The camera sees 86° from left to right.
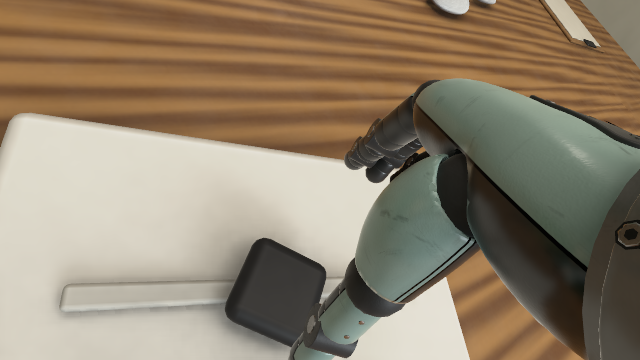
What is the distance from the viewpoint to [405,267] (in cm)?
9.5

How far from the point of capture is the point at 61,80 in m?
0.320

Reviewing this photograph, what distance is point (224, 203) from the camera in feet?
1.009

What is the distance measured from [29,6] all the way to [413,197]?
0.439m

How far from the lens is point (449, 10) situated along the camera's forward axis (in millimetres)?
777

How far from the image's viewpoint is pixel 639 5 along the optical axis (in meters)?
2.231

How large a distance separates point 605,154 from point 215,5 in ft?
1.647

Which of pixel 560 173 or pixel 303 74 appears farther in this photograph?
pixel 303 74

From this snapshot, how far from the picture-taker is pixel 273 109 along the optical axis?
422 mm

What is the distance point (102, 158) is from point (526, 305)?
1.005 feet

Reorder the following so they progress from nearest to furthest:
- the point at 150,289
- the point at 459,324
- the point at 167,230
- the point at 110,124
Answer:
the point at 150,289, the point at 167,230, the point at 110,124, the point at 459,324

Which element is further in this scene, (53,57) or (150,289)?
(53,57)

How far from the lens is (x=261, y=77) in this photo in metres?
0.438

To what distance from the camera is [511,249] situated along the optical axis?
0.064 meters

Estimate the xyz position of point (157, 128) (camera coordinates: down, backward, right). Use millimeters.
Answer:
(-51, -341, -162)

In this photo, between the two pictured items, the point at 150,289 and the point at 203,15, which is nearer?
the point at 150,289

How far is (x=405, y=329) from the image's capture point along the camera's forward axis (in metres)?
0.330

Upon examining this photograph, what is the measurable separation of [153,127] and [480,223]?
13.32 inches

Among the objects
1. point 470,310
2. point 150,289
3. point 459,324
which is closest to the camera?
point 150,289

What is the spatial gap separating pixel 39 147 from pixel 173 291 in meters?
0.152

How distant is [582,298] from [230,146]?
1.043 feet

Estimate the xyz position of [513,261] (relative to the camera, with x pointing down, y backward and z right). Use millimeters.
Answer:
(15, -64, 36)

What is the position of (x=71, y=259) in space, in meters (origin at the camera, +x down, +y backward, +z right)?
(0.055, -0.238, -0.173)
